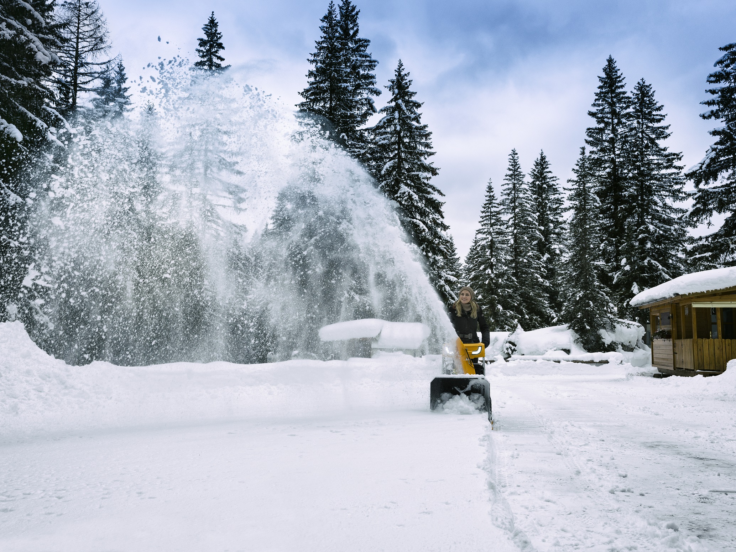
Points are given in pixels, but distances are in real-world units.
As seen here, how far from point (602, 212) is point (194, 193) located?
29060 millimetres

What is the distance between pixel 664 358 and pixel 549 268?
84.7 feet

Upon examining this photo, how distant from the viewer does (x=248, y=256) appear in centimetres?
2119

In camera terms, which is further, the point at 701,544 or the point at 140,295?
the point at 140,295

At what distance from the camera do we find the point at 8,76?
1457 cm

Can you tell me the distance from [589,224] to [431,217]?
14771 mm

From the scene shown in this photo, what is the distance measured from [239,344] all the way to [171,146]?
8.68m

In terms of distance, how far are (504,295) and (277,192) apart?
24.7 meters

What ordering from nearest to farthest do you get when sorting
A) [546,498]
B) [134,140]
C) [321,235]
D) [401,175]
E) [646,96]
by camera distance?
[546,498] → [134,140] → [321,235] → [401,175] → [646,96]

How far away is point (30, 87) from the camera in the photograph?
14.9 m

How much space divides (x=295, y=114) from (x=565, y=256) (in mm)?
31123

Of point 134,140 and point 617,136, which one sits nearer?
point 134,140

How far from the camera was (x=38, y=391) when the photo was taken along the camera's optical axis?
793 centimetres

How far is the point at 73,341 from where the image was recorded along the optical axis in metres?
16.0

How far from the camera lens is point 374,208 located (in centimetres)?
2123

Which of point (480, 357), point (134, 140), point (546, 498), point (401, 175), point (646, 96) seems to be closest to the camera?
point (546, 498)

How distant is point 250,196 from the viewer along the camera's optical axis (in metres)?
20.5

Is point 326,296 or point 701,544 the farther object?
point 326,296

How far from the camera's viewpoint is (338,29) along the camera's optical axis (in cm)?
2730

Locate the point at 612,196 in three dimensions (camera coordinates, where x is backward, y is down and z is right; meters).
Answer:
(-35.16, -5.89, 18.02)

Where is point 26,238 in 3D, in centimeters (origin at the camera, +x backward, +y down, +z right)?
(-1407, -110, -1008)

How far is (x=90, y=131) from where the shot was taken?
17.2m

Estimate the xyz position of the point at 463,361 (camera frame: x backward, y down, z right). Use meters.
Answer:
(-7.45, 1.34, 1.48)
